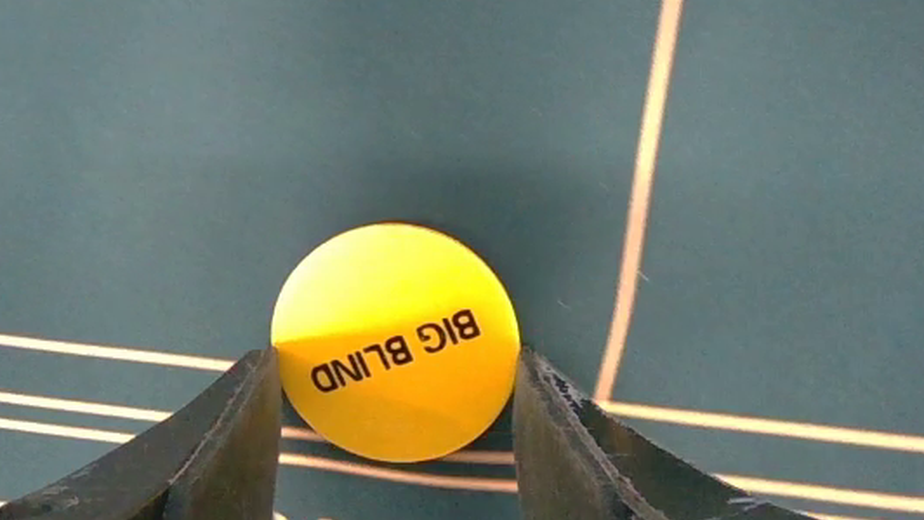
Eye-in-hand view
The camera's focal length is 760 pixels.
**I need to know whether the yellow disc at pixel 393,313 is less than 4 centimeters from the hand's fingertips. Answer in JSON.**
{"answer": true}

